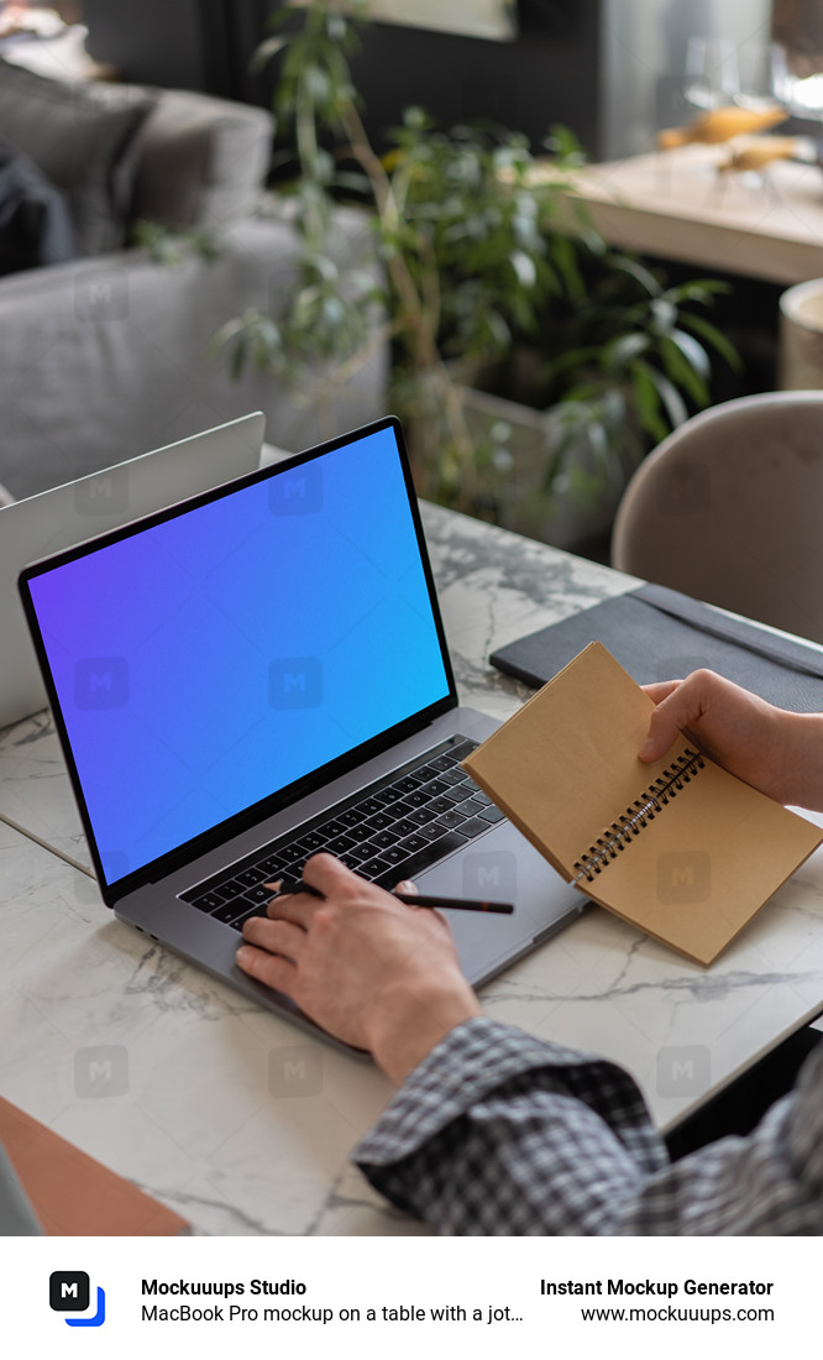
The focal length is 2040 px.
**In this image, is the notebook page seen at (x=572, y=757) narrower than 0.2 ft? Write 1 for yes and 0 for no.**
0

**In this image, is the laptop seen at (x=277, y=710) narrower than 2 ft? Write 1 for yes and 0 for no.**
1

